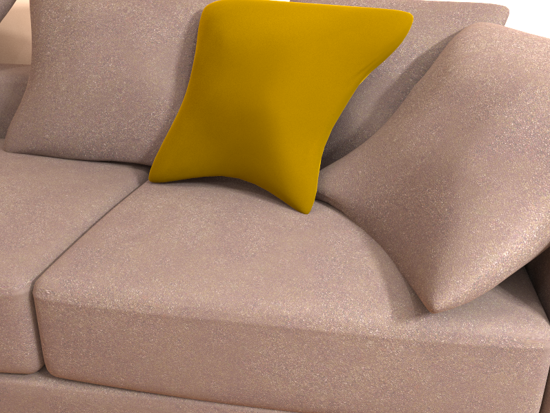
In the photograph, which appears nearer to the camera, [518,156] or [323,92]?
[518,156]

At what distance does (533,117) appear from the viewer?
44.2 inches

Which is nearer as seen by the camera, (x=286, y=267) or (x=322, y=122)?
(x=286, y=267)

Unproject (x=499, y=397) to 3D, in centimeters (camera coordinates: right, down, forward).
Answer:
(42, 36, 114)

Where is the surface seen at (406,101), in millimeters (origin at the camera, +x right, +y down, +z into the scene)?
(324, -258, 1506)

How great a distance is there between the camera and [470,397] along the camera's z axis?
1143 mm

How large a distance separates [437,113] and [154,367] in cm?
80

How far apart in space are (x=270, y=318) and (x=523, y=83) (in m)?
0.67

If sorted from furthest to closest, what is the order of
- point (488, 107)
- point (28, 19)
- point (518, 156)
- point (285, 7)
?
point (28, 19)
point (285, 7)
point (488, 107)
point (518, 156)

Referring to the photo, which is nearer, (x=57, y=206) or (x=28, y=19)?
(x=57, y=206)

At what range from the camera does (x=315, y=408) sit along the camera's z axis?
1211 mm

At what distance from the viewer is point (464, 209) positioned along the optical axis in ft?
3.66

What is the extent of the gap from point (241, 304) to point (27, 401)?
557mm

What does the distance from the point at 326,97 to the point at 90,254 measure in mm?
660

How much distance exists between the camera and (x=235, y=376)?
1.21 meters

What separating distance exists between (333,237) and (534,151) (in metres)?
0.47

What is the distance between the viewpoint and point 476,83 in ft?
4.21

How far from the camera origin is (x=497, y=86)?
1.23 meters

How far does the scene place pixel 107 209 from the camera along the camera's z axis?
1.61 m

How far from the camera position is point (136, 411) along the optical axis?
1300 mm

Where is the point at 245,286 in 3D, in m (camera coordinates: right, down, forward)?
(-0.06, 0.16, 1.20)

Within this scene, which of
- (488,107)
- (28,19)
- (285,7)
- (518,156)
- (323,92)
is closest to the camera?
(518,156)

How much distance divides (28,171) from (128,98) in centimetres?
35
